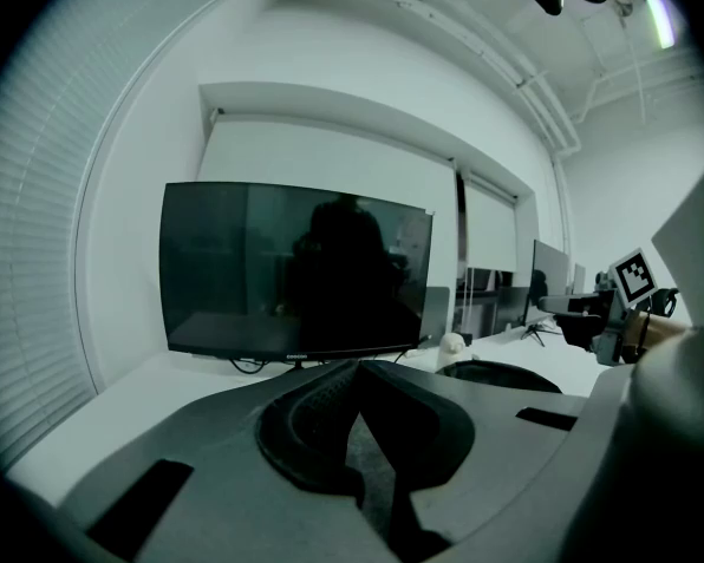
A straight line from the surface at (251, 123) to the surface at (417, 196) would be 836 mm long.
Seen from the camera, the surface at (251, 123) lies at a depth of 545 mm.
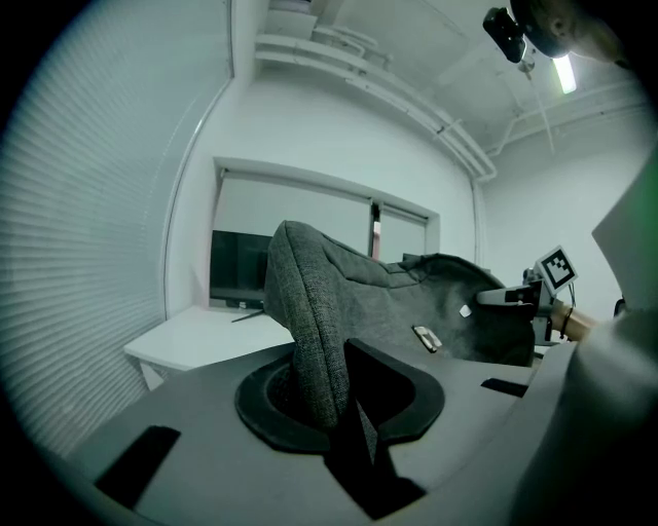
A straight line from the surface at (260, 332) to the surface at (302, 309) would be 730 mm long.
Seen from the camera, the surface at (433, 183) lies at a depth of 1506 mm.
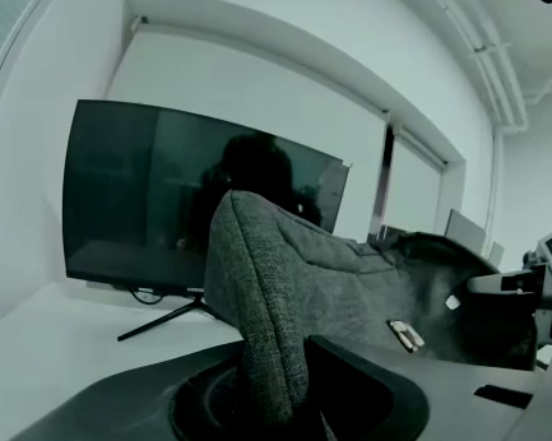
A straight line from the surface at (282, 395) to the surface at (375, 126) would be 1161 mm long.
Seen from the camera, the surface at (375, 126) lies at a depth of 919 mm.
